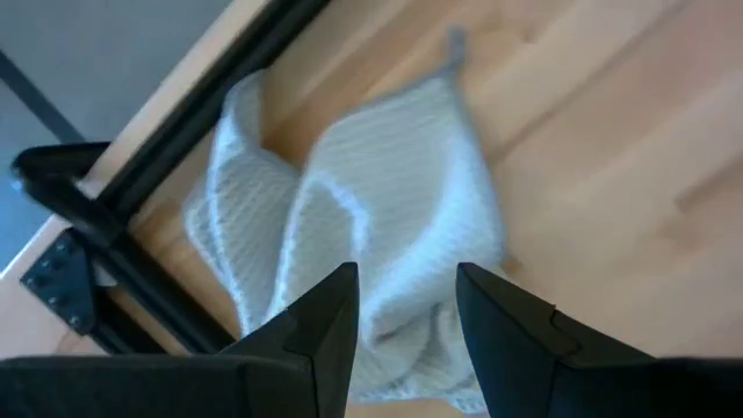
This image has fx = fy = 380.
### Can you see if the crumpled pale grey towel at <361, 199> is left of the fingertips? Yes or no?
Yes.

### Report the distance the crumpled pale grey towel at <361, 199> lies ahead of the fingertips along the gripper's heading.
Approx. 11.2 centimetres.

